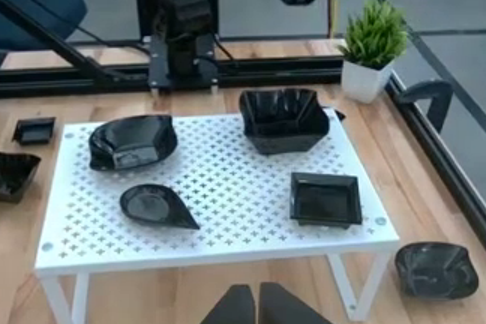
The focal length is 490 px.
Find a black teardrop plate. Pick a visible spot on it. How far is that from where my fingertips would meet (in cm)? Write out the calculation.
Where the fingertips would meet: at (259, 301), depth ≈ 10.9 cm
Black teardrop plate: at (152, 204), depth ≈ 43.9 cm
Forward = object depth - fingertip depth = 43.9 - 10.9 = 33.0 cm
Right of the fingertips ≈ -6.4 cm
Down from the fingertips ≈ -3.1 cm
Straight-line distance = sqrt(forward^2 + right^2 + down^2) = sqrt(33.0^2 + (-6.4)^2 + (-3.1)^2) = 33.8 cm
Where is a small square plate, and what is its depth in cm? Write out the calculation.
Position in the image: (326, 201)
Edges: (291, 198), (358, 202)
Size in the image = sqrt((358 - 291)^2 + (202 - 198)^2) = 67 px
True size ≈ 6.1 cm
Depth = focal length * true size / size in the image = 490 * 6.1 / 67 = 44.6 cm
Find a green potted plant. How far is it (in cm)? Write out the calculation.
Position in the image: (375, 39)
Edges: (345, 93), (392, 6)
Size in the image = sqrt((392 - 345)^2 + (93 - 6)^2) = 99 px
True size ≈ 15.2 cm
Depth = focal length * true size / size in the image = 490 * 15.2 / 99 = 75.2 cm
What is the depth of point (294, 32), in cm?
287.1
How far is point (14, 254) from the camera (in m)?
0.598
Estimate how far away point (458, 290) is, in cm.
52.9
